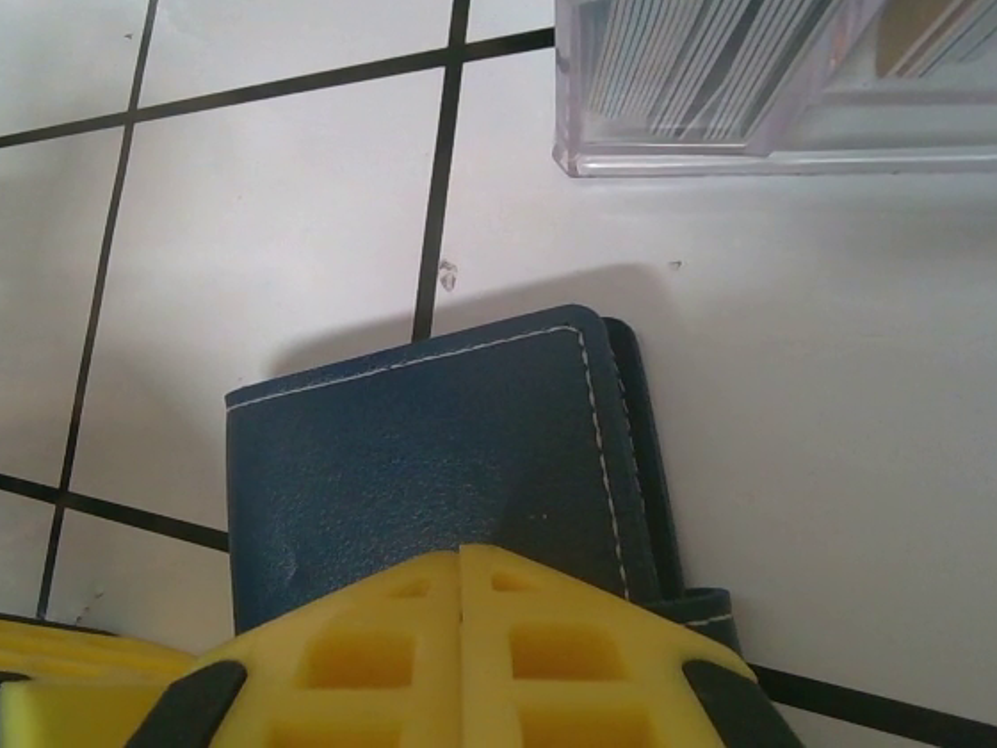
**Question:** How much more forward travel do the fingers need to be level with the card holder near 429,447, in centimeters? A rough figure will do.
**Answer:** 2cm more.

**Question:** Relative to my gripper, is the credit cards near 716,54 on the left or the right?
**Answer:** The credit cards near 716,54? right.

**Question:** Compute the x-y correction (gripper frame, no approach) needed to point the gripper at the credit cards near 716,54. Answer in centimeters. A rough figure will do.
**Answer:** Move the gripper 3cm right and 6cm up.

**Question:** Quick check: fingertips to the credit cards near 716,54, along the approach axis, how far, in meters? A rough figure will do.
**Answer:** Still 0.02m.

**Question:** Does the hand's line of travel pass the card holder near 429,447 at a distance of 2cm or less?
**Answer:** yes

